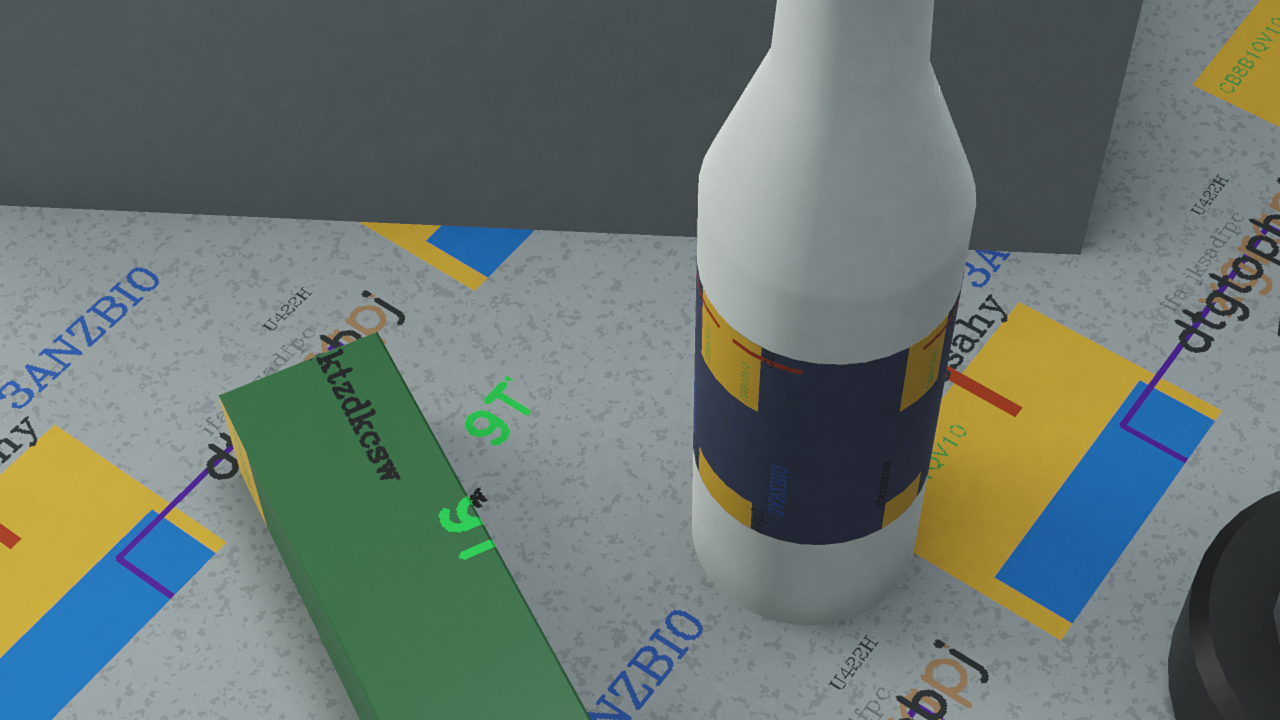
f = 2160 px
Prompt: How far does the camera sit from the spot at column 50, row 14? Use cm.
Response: 58.0 centimetres

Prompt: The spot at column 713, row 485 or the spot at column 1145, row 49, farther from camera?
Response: the spot at column 1145, row 49

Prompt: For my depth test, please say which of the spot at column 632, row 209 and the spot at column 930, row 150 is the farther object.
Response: the spot at column 632, row 209

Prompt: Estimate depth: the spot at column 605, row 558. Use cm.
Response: 57.3 centimetres

